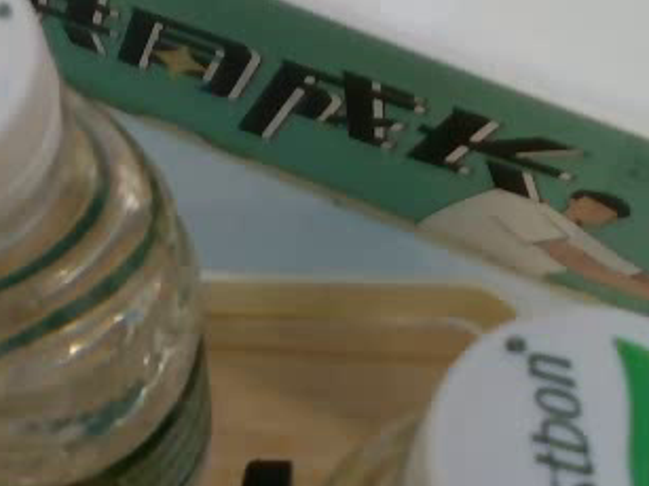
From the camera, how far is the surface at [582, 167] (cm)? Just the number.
28.2

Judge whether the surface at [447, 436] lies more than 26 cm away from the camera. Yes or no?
No

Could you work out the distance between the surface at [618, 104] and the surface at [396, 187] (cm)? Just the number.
6.8

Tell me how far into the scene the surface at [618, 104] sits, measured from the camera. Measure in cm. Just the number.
35.1

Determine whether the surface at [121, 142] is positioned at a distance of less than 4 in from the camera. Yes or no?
No

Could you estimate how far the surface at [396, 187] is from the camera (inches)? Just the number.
12.8

